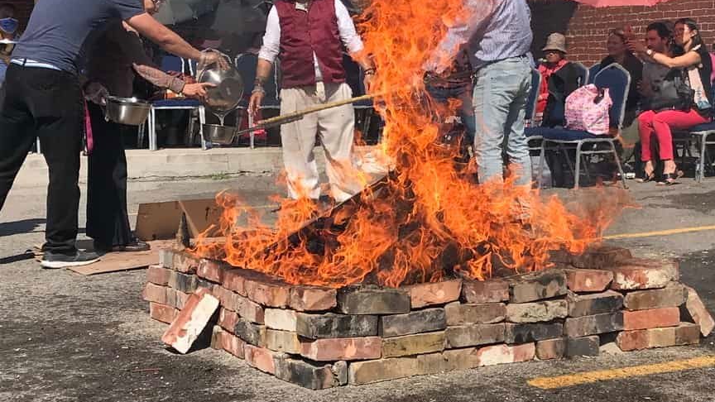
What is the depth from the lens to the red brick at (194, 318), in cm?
496.1
